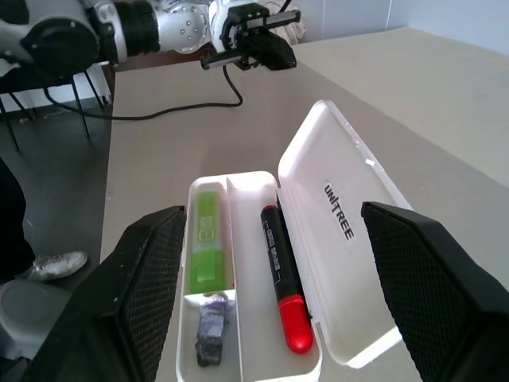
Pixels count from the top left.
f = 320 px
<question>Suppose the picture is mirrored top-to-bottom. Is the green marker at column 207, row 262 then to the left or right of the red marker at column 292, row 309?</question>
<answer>Left</answer>
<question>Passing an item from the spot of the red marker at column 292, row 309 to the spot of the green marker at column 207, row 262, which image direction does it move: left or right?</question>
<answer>Left</answer>
